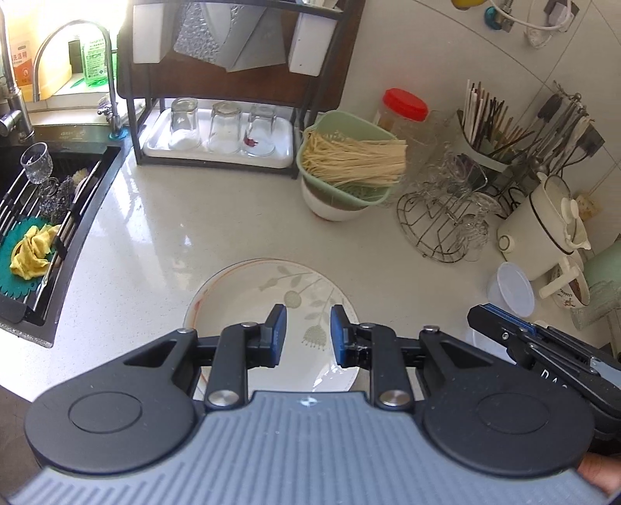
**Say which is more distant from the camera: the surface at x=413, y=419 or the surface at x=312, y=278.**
surface at x=312, y=278

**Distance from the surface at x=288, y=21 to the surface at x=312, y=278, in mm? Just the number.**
345

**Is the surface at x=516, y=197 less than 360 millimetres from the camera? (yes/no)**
No

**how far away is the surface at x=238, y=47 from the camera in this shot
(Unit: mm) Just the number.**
323

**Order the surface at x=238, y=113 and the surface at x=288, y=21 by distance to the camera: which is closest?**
surface at x=288, y=21

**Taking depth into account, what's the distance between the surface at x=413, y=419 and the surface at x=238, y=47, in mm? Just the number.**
425

